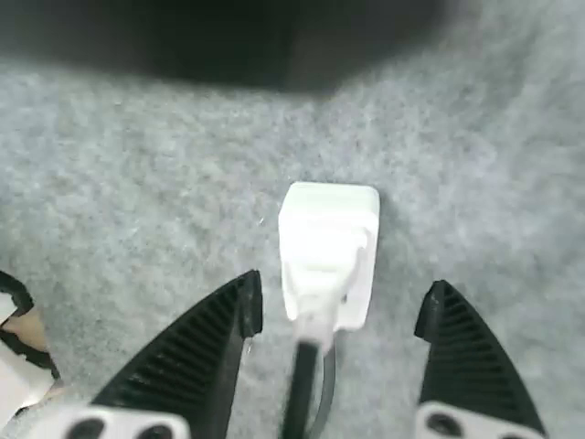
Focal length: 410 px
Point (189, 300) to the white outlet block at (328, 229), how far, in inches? About 3.4 inches.
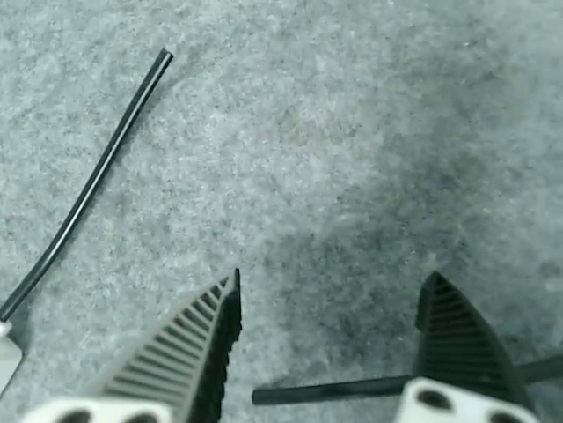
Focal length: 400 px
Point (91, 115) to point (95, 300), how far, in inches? About 3.0 inches.
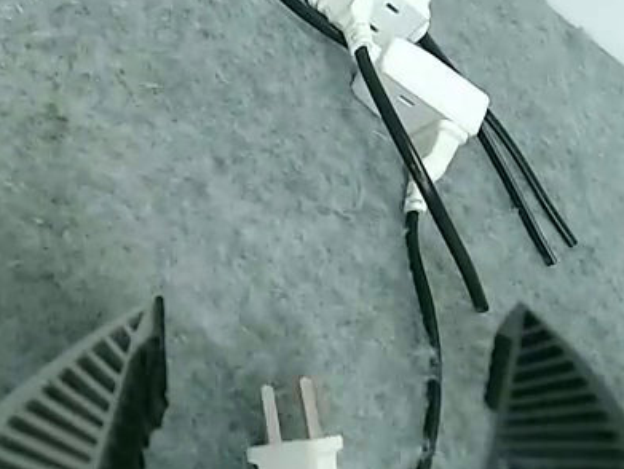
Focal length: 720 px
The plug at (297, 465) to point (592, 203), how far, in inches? About 7.7 inches.
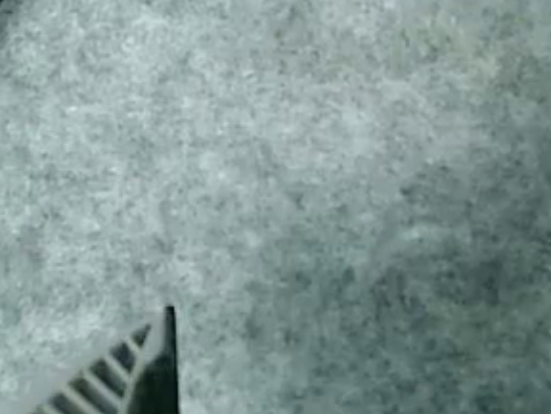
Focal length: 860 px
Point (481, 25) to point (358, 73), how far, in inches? About 1.0 inches.
